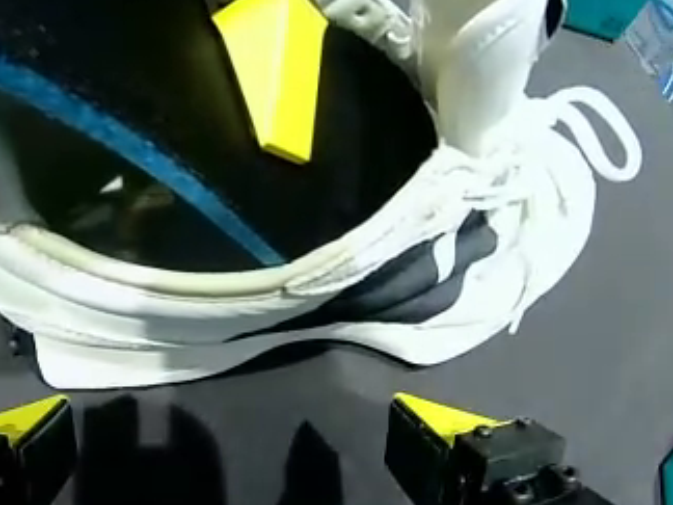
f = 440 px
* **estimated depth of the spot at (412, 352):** 7.1 in.
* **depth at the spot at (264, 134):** 3.5 in.
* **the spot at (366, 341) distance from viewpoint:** 6.9 in.
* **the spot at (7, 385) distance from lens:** 5.4 in.
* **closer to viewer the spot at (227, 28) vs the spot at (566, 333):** The spot at (227, 28).
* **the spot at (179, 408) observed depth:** 6.2 in.
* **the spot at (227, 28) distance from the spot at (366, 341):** 5.0 in.
